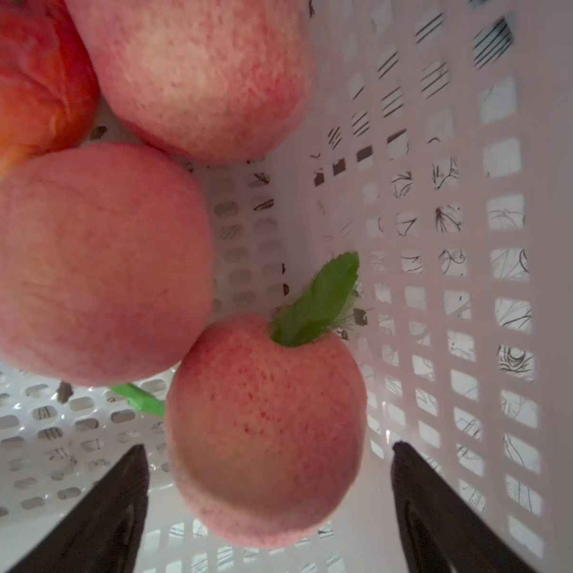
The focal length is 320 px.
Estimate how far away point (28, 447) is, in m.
0.146
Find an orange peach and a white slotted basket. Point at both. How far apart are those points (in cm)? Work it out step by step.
Orange peach: pixel (203, 66), depth ≈ 7.8 cm
White slotted basket: pixel (473, 160), depth ≈ 7.9 cm
Offset across the image ≈ 6.9 cm
Depth offset = 7.9 - 7.8 = 0.1 cm
Straight-line distance = sqrt(offset across the image^2 + depth offset^2) = sqrt(6.9^2 + 0.1^2) = 6.9 cm
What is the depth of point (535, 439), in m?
0.079
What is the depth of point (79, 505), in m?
0.072
